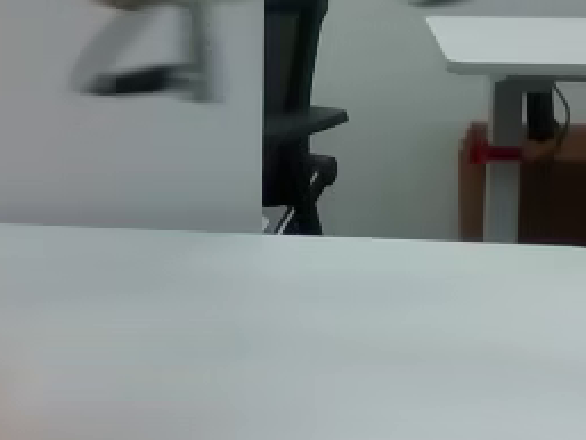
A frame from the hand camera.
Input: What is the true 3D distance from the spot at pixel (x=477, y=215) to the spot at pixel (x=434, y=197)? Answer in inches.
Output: 6.9 inches
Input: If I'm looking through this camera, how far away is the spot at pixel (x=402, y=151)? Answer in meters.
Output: 2.834 meters
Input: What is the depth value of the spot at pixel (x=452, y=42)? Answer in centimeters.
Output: 234.4 centimeters
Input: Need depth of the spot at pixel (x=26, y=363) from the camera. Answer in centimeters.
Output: 59.1 centimeters
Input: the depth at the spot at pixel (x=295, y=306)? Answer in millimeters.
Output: 672 millimeters
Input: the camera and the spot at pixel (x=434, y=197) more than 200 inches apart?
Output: no
